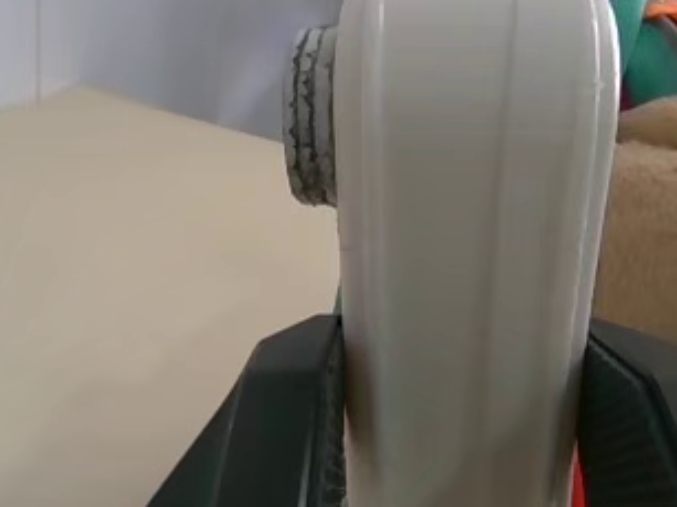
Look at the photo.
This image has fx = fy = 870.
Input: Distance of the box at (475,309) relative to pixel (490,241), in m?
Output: 0.007 m
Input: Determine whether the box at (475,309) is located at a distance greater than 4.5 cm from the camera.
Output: yes
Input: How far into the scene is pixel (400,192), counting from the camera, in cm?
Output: 8.1 cm
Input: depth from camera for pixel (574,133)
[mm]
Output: 79 mm
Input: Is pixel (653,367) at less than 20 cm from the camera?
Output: yes
